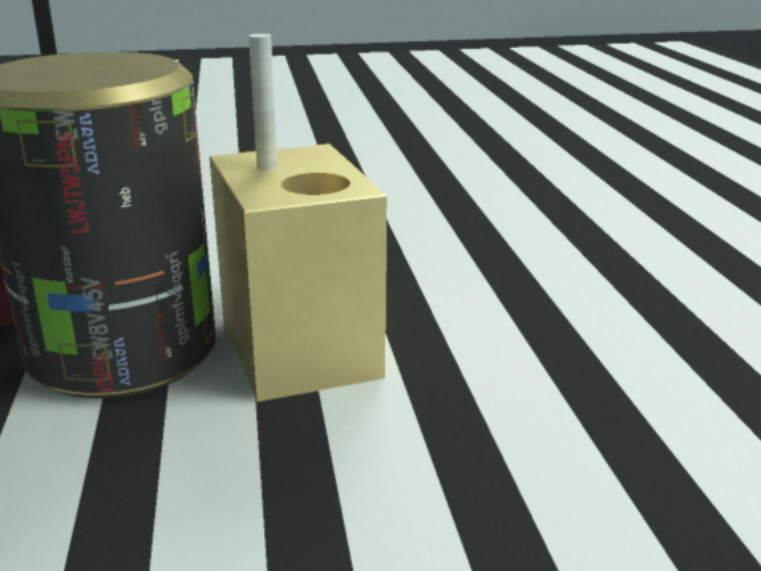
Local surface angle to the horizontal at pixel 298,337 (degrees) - 90 degrees
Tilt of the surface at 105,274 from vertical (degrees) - 0 degrees
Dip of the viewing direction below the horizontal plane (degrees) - 25 degrees
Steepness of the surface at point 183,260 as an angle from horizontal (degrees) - 90 degrees
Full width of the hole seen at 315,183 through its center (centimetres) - 2.4 cm
